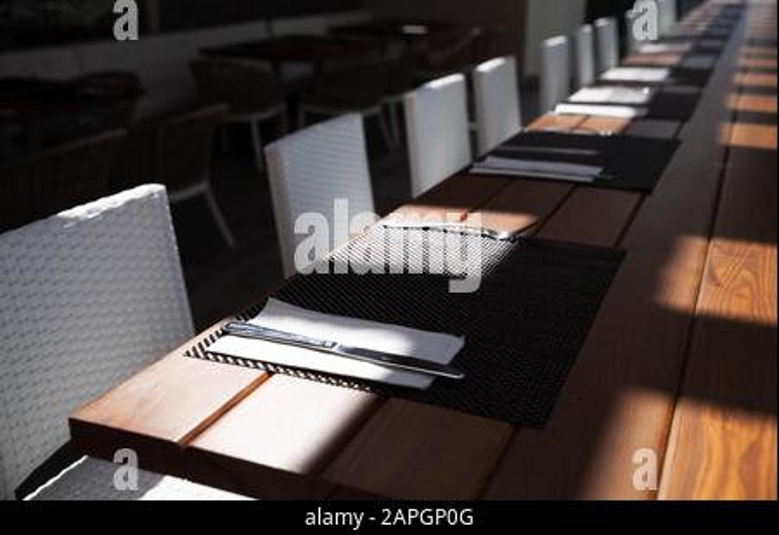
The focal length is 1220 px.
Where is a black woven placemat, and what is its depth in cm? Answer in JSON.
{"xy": [489, 317], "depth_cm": 106.9}
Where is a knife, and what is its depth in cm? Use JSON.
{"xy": [343, 350], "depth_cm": 100.4}
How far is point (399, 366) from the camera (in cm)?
98.6
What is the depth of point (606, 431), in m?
0.919
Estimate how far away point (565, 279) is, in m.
1.141
